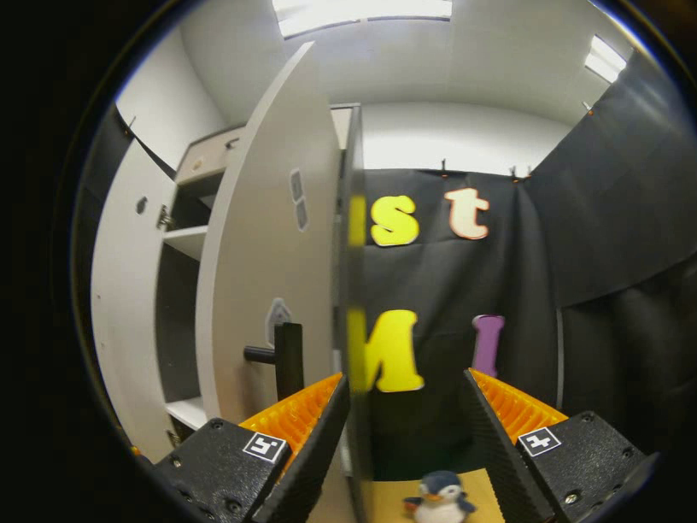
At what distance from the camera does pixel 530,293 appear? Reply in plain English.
27.9 in from the camera.
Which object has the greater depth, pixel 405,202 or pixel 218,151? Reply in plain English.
It would be pixel 405,202.
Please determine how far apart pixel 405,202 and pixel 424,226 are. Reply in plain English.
Just about 4.4 in.
